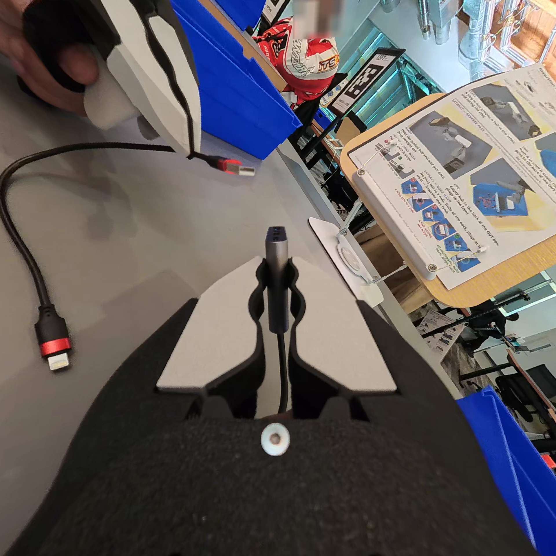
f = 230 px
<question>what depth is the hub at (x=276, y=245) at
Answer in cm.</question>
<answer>11.3 cm</answer>
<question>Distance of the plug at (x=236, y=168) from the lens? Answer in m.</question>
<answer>0.136 m</answer>
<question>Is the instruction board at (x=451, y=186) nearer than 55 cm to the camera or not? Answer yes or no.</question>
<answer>Yes</answer>
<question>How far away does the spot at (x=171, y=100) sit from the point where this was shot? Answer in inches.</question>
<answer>5.5 in</answer>
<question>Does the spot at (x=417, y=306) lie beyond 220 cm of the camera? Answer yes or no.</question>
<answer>No</answer>
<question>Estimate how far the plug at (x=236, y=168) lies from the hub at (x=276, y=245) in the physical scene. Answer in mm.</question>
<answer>58 mm</answer>
